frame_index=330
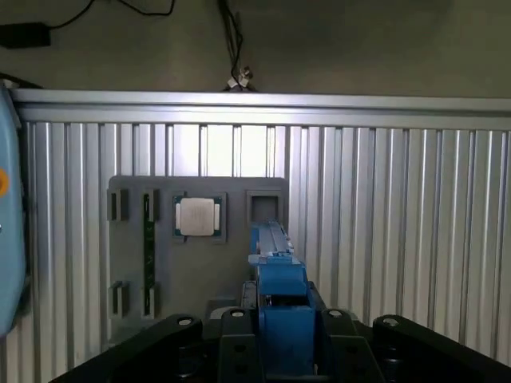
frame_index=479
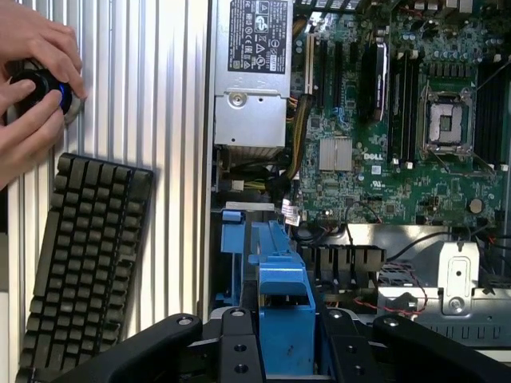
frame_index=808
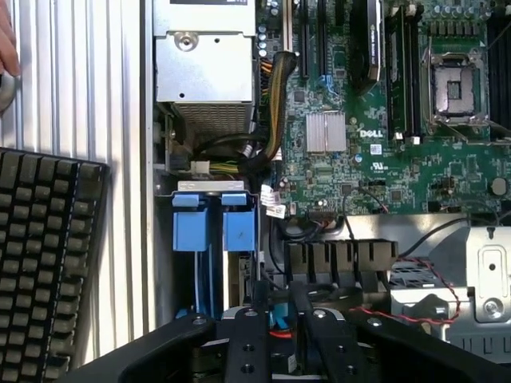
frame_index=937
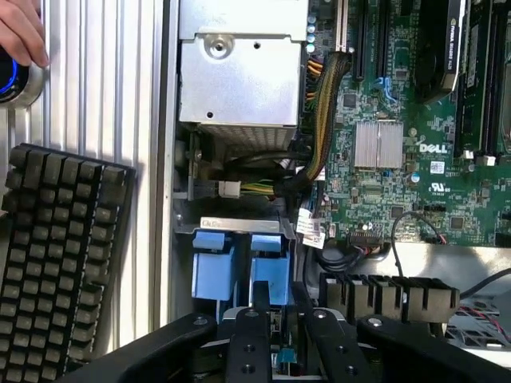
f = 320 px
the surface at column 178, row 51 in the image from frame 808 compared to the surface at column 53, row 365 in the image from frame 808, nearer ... the surface at column 178, row 51 in the image from frame 808
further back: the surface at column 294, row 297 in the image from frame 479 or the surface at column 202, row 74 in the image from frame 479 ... the surface at column 202, row 74 in the image from frame 479
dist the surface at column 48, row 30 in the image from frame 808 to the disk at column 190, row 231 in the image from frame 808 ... 34 cm
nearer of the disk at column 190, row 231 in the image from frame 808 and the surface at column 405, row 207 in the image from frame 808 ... the disk at column 190, row 231 in the image from frame 808
